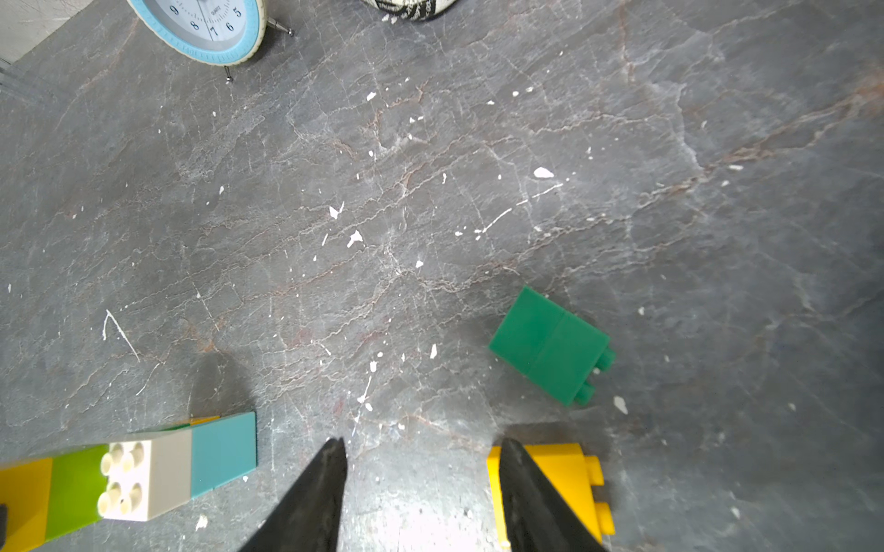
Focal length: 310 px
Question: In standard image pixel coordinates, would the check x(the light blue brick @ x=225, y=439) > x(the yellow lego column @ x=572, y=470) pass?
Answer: no

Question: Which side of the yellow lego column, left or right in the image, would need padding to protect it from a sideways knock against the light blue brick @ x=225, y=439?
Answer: left

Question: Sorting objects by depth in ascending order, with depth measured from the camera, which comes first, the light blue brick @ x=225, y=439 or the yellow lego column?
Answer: the yellow lego column

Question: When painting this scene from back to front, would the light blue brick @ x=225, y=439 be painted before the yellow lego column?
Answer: yes

